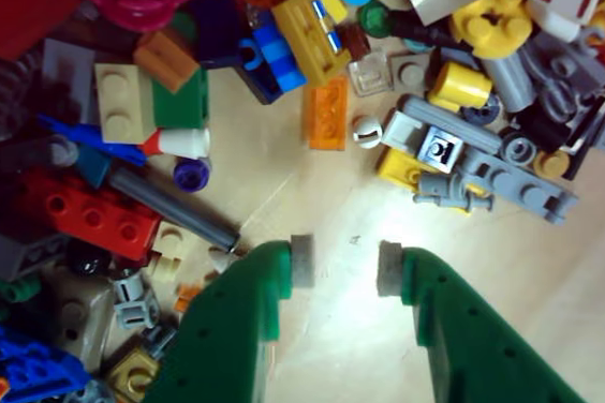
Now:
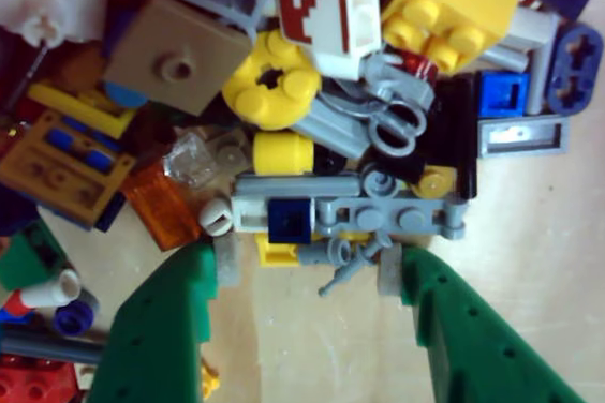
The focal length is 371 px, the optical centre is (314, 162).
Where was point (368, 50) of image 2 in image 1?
[585, 24]
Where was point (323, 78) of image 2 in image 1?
[528, 37]
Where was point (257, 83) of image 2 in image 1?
[483, 18]
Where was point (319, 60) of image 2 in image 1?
[549, 15]
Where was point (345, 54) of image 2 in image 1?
[578, 18]
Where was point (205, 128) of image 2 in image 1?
[397, 45]
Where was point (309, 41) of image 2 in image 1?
out of view
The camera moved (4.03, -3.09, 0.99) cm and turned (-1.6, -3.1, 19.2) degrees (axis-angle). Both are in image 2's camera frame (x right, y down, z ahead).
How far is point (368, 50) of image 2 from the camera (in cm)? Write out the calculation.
In image 1: (585, 24)
Lens distortion: small
Without the rotation = (585, 24) rotated by (1.6, 3.1, -19.2) degrees = (554, -83)
Parallax in x = 554 - 368 = 186 px
Pixels from centre = 554 - 314 = 240 px
Depth = (focal length × move right - pixels from centre × move ahead) / parallax = (371 × 4.03 - 240 × 0.99) / 186 = (1495.13 - 237.6) / 186 = 1257.53 / 186 = 6.8 cm
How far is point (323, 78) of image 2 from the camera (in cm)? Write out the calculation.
In image 1: (528, 37)
Lens distortion: small
Without the rotation = (528, 37) rotated by (1.6, 3.1, -19.2) degrees = (500, -48)
Parallax in x = 500 - 323 = 177 px
Pixels from centre = 500 - 314 = 186 px
Depth = (focal length × move right - pixels from centre × move ahead) / parallax = (371 × 4.03 - 186 × 0.99) / 177 = (1495.13 - 184.14) / 177 = 1310.99 / 177 = 7.4 cm
